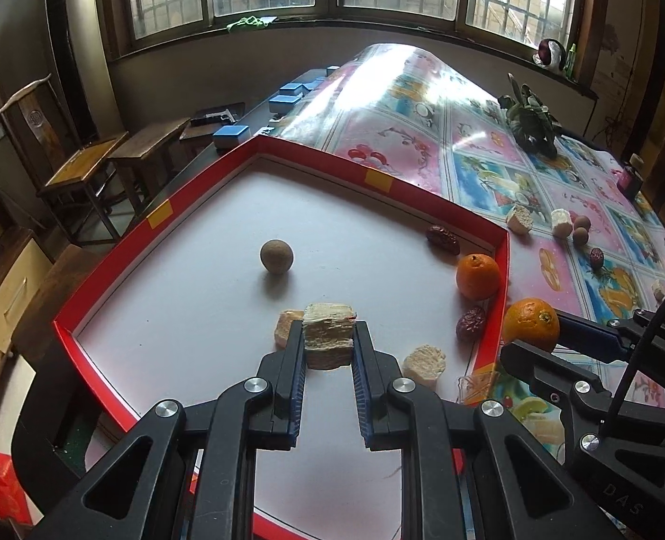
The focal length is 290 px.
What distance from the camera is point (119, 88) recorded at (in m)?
1.165

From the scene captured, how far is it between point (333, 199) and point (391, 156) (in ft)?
0.388

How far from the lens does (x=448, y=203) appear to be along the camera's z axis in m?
0.230

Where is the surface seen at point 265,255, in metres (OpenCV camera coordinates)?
(-0.044, -0.010, 0.188)

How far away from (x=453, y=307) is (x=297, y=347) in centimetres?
14.1

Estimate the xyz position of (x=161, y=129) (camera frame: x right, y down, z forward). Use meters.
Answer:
(-0.778, -0.635, 1.051)

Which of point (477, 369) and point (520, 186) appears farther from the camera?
point (520, 186)

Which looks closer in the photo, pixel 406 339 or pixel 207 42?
pixel 406 339

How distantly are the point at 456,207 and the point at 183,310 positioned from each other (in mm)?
227

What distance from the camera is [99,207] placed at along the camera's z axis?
949 mm

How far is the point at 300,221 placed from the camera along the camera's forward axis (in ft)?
0.775

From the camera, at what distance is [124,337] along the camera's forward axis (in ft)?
0.533

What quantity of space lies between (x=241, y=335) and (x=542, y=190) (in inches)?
15.90

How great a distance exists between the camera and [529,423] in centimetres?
14.6

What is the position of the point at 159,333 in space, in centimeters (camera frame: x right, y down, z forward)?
(-11.6, 4.3, 16.8)

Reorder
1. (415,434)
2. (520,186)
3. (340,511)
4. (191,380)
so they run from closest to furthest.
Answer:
(415,434) < (340,511) < (191,380) < (520,186)

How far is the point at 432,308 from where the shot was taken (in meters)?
0.197

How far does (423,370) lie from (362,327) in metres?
0.069

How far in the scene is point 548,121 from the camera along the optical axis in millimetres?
370

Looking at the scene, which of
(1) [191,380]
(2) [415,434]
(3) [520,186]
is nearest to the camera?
(2) [415,434]

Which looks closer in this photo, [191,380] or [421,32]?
[191,380]

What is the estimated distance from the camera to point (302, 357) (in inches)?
3.85

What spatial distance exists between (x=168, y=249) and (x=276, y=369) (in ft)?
0.569
